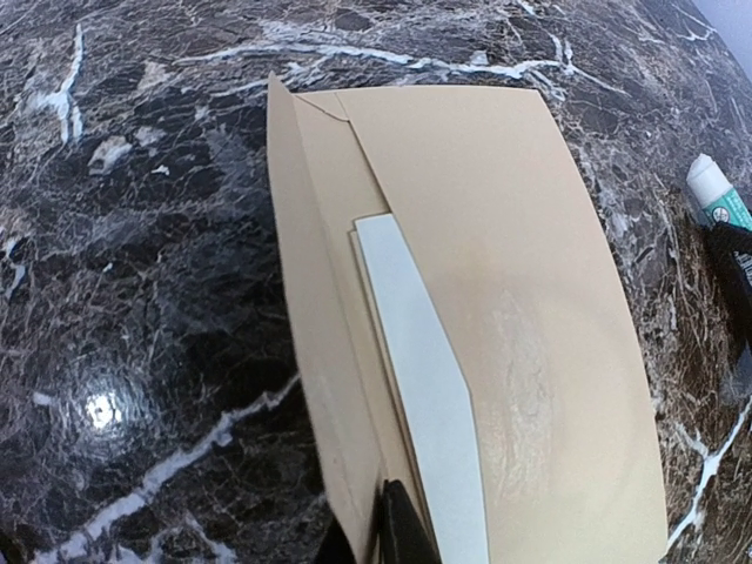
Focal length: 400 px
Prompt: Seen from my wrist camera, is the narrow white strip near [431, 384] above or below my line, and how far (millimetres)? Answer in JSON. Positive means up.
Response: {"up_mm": 14}

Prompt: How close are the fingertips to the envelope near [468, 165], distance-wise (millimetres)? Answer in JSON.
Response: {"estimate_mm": 111}

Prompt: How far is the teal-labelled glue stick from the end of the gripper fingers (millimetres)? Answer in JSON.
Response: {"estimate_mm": 214}

